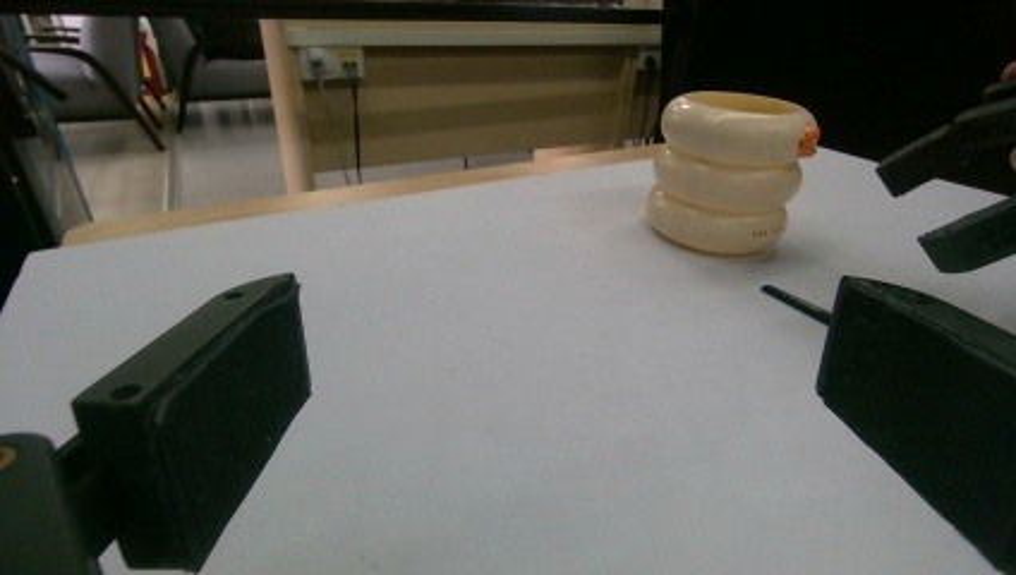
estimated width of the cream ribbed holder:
98 millimeters
